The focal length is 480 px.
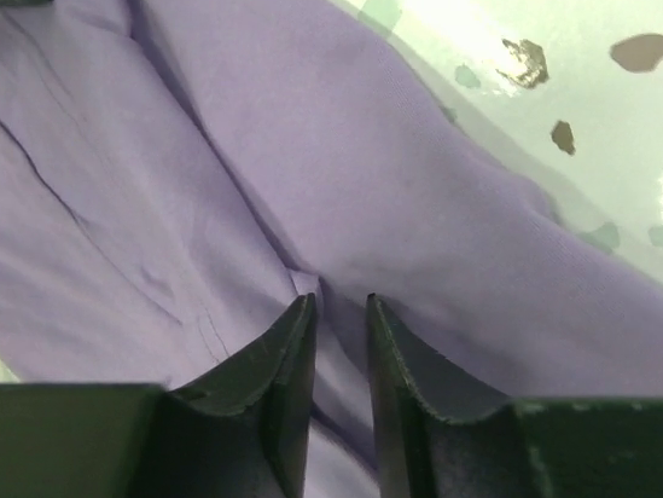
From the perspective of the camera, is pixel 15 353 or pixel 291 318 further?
pixel 15 353

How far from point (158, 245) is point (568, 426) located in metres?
0.172

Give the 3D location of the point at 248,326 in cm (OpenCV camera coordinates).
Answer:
(-2.9, 2.7, 16.5)

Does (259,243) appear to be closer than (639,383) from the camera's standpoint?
No

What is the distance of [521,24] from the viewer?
12.2 centimetres

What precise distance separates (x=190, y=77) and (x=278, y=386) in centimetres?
12.8

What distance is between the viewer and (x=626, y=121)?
115mm

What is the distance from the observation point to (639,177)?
0.115m

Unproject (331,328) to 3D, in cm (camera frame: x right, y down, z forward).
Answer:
(0.0, 2.6, 15.8)

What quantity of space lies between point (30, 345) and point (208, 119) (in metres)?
0.143

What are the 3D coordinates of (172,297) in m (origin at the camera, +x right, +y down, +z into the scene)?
(-0.062, 0.019, 0.185)

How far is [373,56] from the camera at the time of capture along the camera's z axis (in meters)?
0.139

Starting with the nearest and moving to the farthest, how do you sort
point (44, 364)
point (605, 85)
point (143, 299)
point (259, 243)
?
point (605, 85) → point (259, 243) → point (143, 299) → point (44, 364)

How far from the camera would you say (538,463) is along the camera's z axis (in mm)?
30

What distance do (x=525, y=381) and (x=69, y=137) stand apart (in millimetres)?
195

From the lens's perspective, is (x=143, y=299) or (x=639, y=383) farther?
(x=143, y=299)

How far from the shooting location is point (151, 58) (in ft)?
0.582

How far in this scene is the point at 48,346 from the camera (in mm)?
219

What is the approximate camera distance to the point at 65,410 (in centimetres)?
3.3

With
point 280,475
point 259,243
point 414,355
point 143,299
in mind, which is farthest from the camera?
point 143,299

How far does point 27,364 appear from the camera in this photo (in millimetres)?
223

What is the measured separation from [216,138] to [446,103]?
80mm
